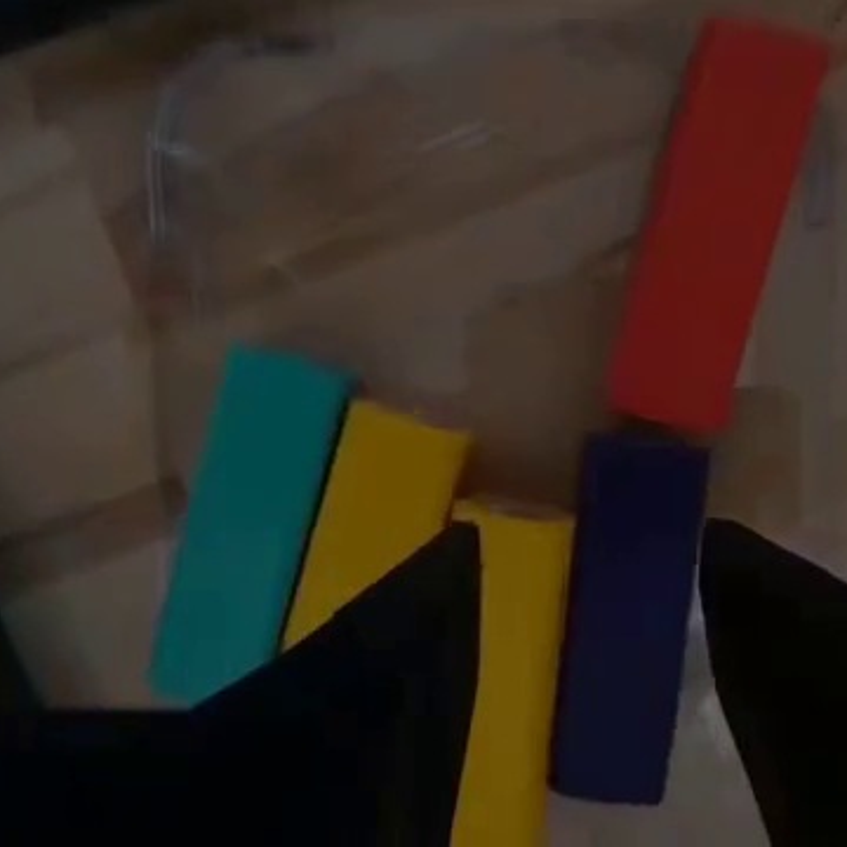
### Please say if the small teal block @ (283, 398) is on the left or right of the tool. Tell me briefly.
Relative to the gripper, the small teal block @ (283, 398) is on the left.

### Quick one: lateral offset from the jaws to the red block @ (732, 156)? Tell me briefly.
The left/right gap between the gripper fingers and the red block @ (732, 156) measures 2.7 centimetres right.

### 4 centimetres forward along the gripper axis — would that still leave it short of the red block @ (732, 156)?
yes

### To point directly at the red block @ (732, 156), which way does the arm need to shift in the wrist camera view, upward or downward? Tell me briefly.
In image space, the end effector points at the red block @ (732, 156) after moving up.

